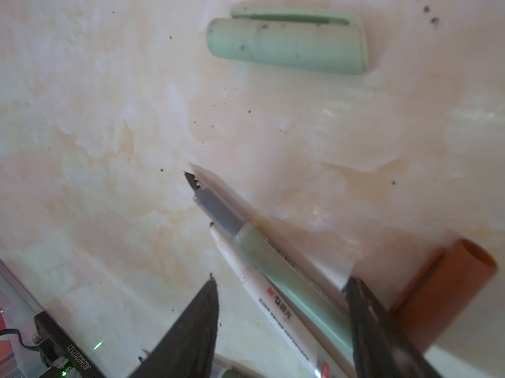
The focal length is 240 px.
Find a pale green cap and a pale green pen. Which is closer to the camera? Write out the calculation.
Pale green cap: at (284, 41), depth ≈ 7.7 cm
Pale green pen: at (292, 277), depth ≈ 10.1 cm
Comparison: 7.7 < 10.1
Closer to the camera: pale green cap
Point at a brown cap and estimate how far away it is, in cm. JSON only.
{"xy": [447, 293], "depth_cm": 7.5}
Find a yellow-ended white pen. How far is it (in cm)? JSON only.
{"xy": [262, 285], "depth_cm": 11.3}
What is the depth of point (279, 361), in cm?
12.8
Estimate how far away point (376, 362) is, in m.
0.070
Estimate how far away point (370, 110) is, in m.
0.080
